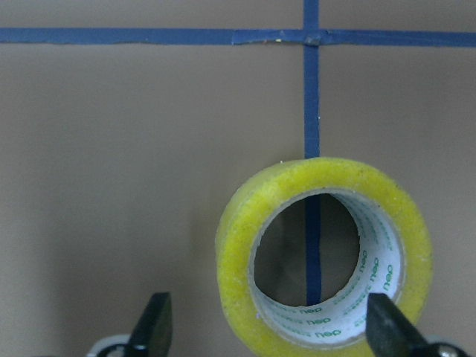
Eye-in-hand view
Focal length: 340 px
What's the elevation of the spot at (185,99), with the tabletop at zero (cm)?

Roughly 0.0 centimeters.

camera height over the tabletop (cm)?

Roughly 21.0 centimeters.

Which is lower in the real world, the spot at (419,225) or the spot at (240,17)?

The spot at (240,17).

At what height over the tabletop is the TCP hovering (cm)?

Roughly 5.4 centimeters.

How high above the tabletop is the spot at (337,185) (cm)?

Roughly 4.7 centimeters.

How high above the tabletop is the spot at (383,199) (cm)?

Roughly 4.8 centimeters.

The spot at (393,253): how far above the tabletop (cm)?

Roughly 3.9 centimeters.

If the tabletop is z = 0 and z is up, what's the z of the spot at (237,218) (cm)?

Roughly 4.5 centimeters.

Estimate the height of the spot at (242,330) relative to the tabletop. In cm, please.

Roughly 4.7 centimeters.

